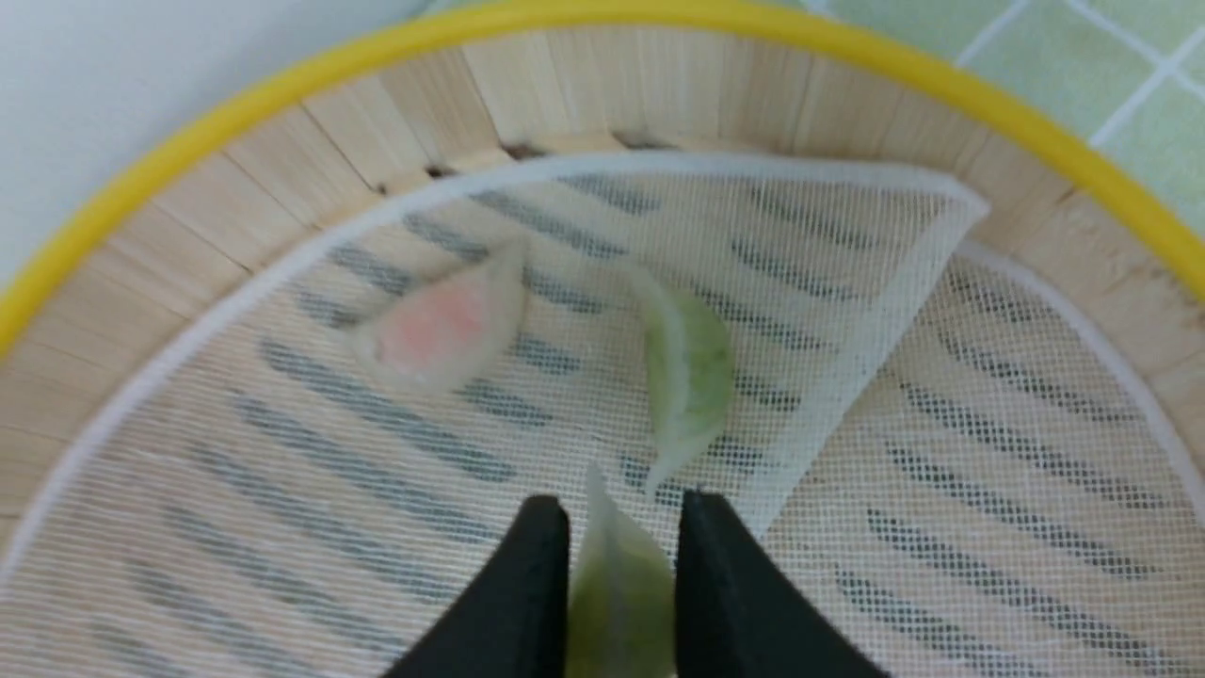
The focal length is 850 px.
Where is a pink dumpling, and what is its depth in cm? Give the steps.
Location: (432, 330)
Edges: (373, 371), (524, 295)
Size in the image = √((524 − 373)² + (371 − 295)²) = 169 px
Real size ≈ 3.9 cm
Depth = focal length × real size ÷ size in the image = 850 × 3.9 ÷ 169 = 19.6 cm
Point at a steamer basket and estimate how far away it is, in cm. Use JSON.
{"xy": [583, 84], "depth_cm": 19.3}
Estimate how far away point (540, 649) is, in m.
0.084
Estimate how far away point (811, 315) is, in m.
0.187
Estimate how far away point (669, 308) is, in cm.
19.1
